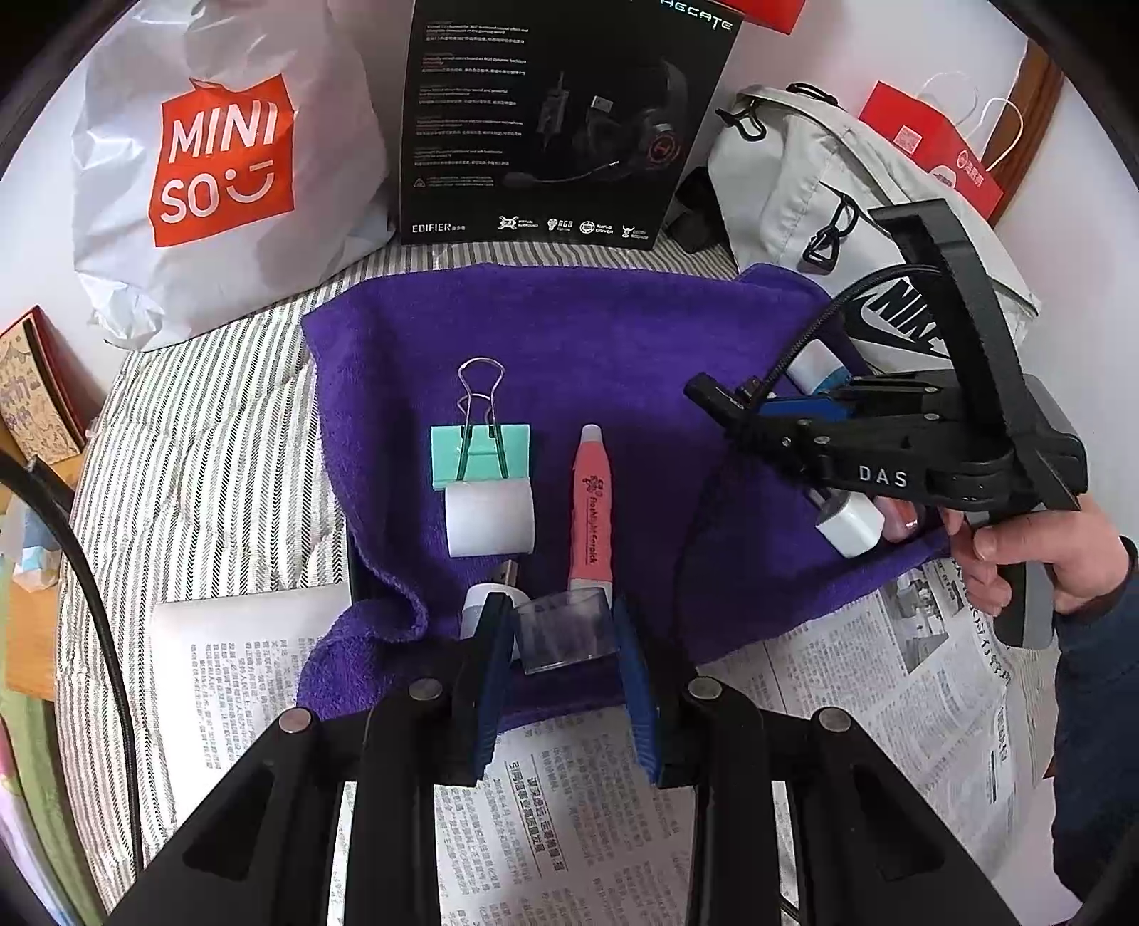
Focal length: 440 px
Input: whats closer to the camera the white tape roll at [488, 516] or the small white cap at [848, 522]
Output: In this photo, of the white tape roll at [488, 516] and the small white cap at [848, 522], the one closer to the camera is the white tape roll.
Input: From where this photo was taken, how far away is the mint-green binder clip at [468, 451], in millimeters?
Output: The distance from the camera to the mint-green binder clip at [468, 451] is 176 millimeters.
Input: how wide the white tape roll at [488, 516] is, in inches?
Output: The white tape roll at [488, 516] is approximately 1.2 inches in width.
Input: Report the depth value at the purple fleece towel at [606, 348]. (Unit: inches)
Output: The camera is separated from the purple fleece towel at [606, 348] by 9.5 inches.
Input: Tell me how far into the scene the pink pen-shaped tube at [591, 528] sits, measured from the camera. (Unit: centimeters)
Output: Seen from the camera, the pink pen-shaped tube at [591, 528] lies at a depth of 17.2 centimeters.
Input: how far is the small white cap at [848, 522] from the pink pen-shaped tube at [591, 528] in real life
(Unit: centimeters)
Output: The real-world distance between the pink pen-shaped tube at [591, 528] and the small white cap at [848, 522] is approximately 13.4 centimeters.
